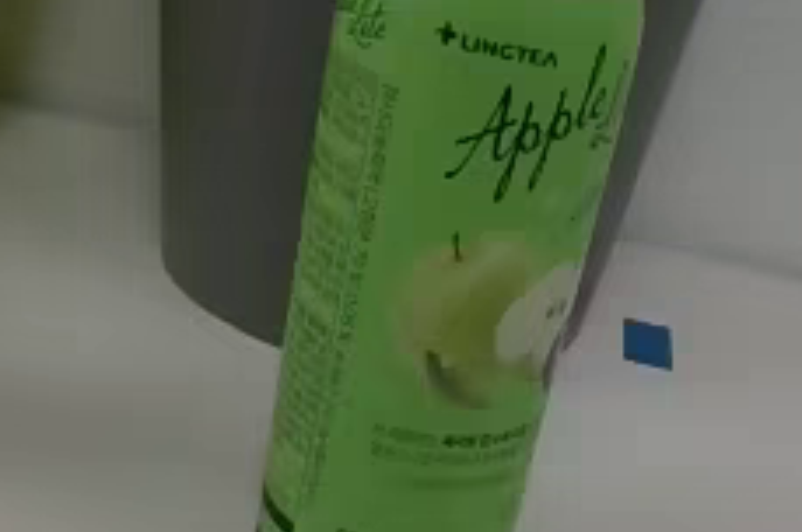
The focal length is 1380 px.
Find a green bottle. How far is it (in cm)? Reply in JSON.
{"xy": [478, 71], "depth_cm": 25.9}
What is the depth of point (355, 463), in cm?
30.8
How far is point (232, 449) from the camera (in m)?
0.394
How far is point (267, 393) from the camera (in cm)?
42.6
